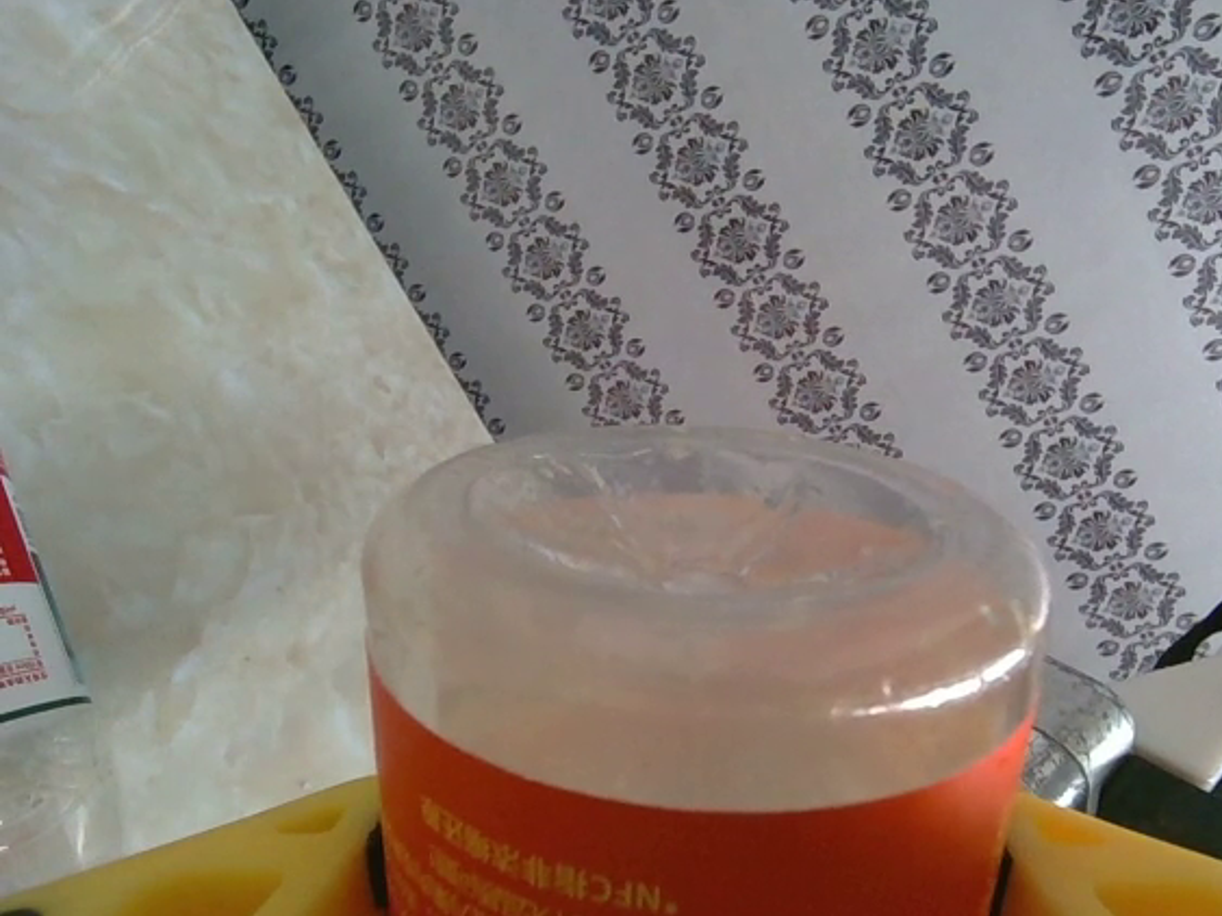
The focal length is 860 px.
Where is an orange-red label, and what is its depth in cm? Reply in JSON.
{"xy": [552, 912], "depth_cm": 6.2}
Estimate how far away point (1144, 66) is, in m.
0.50
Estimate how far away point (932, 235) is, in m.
0.56
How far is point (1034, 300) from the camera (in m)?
0.56
